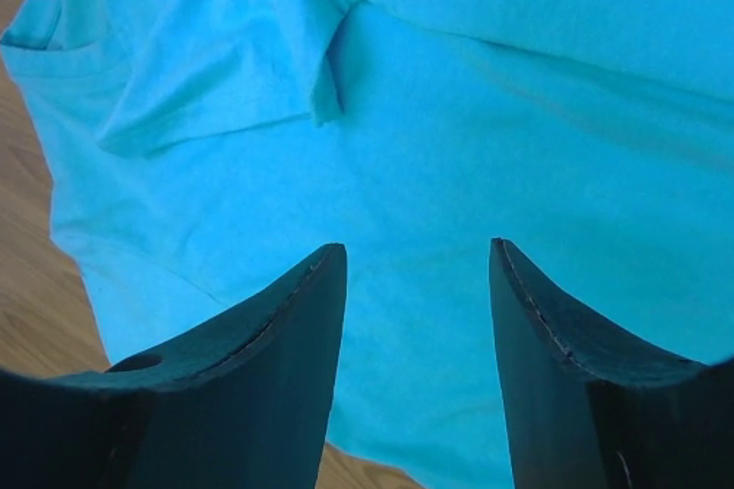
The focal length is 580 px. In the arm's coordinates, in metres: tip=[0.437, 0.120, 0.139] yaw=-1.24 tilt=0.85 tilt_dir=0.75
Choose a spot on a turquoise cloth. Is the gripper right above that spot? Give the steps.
Turquoise cloth: at (605, 50)
Going straight down, the gripper lands at: (528, 200)
Gap right in the picture ≈ 0.031 m
Gap up in the picture ≈ 0.060 m
Picture right, in the arm's axes = (cos(yaw), sin(yaw)) = (cos(-1.24), sin(-1.24)) = (0.325, -0.946)
Picture up, in the arm's axes = (-sin(yaw), cos(yaw)) = (0.946, 0.325)
Move = gap right × picture right + gap up × picture up = 0.031 × (0.325, -0.946) + 0.060 × (0.946, 0.325) = (0.067, -0.010) m
Target = tip + move = (0.437, 0.120) + (0.067, -0.010) = (0.504, 0.110) m
Length of the move = √(0.067² + (-0.010)²) = 0.068 m
Lined up (within 0.02 m)? 0.068 ≥ 0.02, so no
